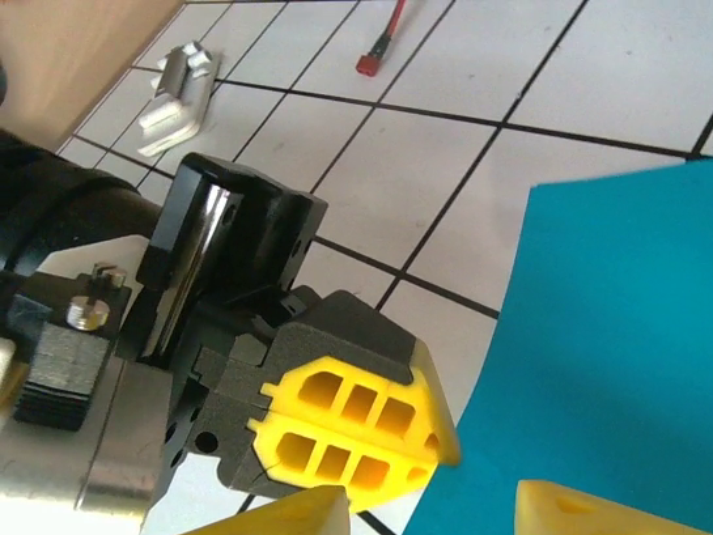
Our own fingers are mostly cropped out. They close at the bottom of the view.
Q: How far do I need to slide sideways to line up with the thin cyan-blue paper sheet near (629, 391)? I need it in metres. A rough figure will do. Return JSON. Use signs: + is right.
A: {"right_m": 0.07}
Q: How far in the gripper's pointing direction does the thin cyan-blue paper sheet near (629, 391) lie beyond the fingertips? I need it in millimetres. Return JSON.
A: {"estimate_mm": 89}
